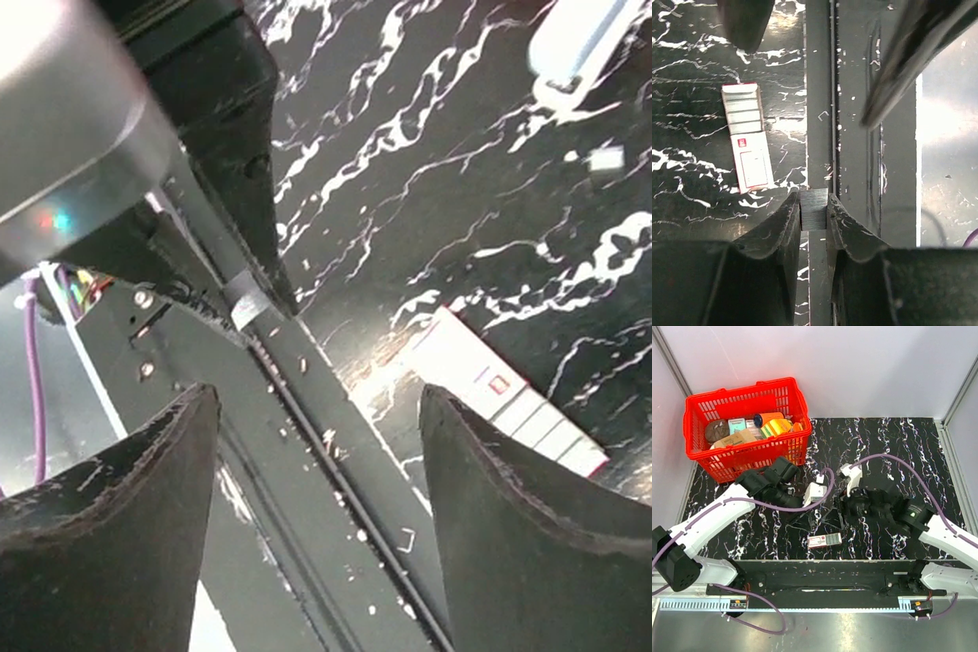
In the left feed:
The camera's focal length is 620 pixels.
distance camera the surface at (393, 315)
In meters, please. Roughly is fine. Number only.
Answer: 0.40
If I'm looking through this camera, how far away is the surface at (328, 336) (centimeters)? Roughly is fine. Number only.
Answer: 41
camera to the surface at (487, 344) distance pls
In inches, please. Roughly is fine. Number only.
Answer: 14
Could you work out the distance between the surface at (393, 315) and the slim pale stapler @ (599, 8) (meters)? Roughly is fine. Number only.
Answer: 0.20
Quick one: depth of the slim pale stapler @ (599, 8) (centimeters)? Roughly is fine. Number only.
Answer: 32
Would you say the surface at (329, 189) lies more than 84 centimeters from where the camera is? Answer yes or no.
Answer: No
